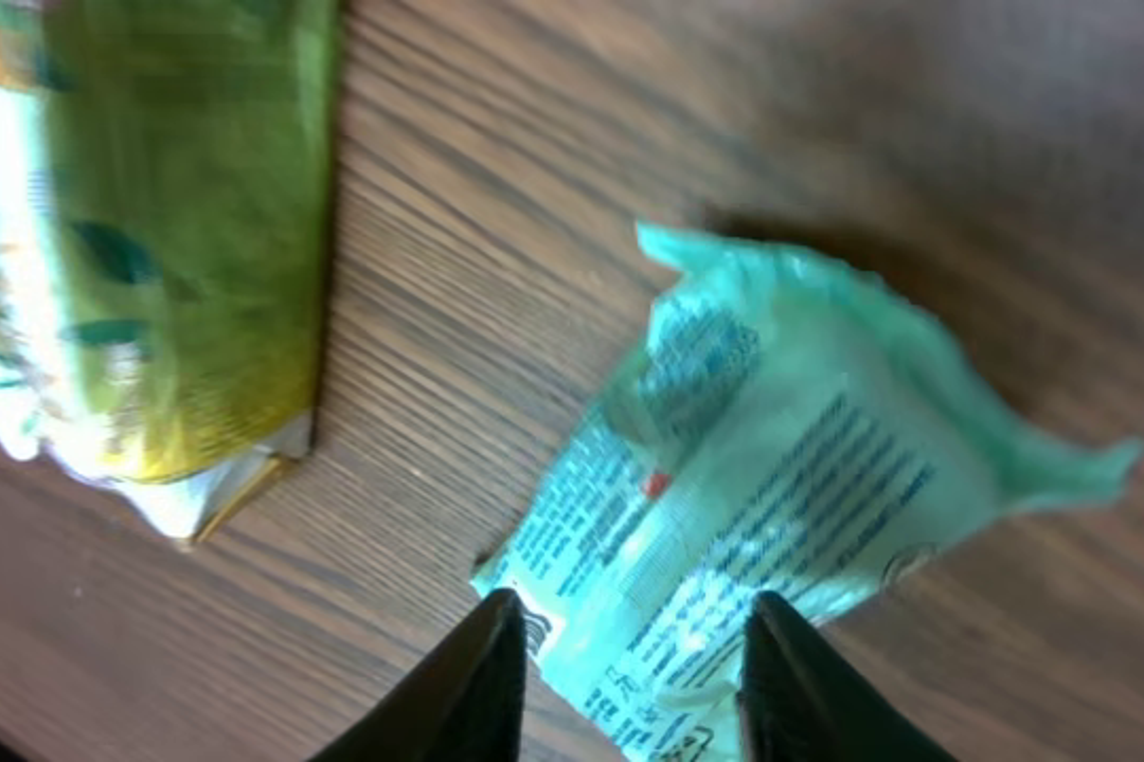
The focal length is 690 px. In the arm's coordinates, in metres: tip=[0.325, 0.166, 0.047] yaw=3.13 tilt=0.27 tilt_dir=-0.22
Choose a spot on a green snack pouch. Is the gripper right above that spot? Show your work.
Green snack pouch: at (799, 451)
Going straight down, the gripper lands at: (664, 542)
Gap right in the image ≈ 0.020 m
Gap up in the image ≈ 0.019 m
Image right, in the arm's axes = (cos(yaw), sin(yaw)) = (cos(3.13), sin(3.13)) = (-1.000, 0.012)
Image up, in the arm's axes = (-sin(yaw), cos(yaw)) = (-0.012, -1.000)
Move = gap right · image right + gap up · image up = 0.020 · (-1.000, 0.012) + 0.019 · (-0.012, -1.000) = (-0.020, -0.019) m
Goal = tip + move = (0.325, 0.166) + (-0.020, -0.019) = (0.305, 0.147) m
Length of the move = √((-0.020)² + (-0.019)²) = 0.028 m
Lined up (within 0.02 m)? 0.028 ≥ 0.02, so no
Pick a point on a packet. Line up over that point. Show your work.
Packet: at (145, 106)
Going straight down, the gripper lands at: (664, 542)
Gap right in the image ≈ -0.087 m
Gap up in the image ≈ 0.067 m
Image right, in the arm's axes = (cos(yaw), sin(yaw)) = (cos(3.13), sin(3.13)) = (-1.000, 0.012)
Image up, in the arm's axes = (-sin(yaw), cos(yaw)) = (-0.012, -1.000)
Move = gap right · image right + gap up · image up = -0.087 · (-1.000, 0.012) + 0.067 · (-0.012, -1.000) = (0.086, -0.068) m
Goal = tip + move = (0.325, 0.166) + (0.086, -0.068) = (0.411, 0.098) m
Length of the move = √(0.086² + (-0.068)²) = 0.110 m
Already lined up (within 0.02 m)? 0.110 ≥ 0.02, so no
